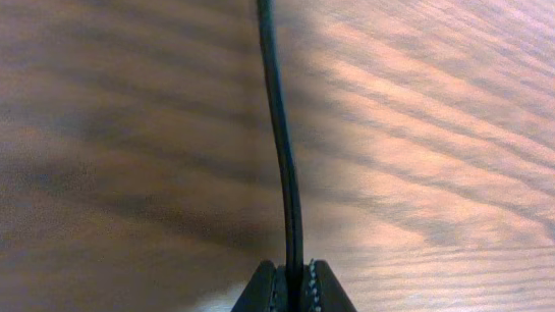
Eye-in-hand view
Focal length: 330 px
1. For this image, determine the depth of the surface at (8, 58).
8.3 centimetres
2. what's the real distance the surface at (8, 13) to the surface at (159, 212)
6.0 centimetres
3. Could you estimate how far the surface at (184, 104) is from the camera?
9.7 centimetres
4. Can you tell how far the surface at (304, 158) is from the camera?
11.1 centimetres
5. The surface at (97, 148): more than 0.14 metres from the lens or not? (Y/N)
N
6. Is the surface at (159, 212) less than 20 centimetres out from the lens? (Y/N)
Y
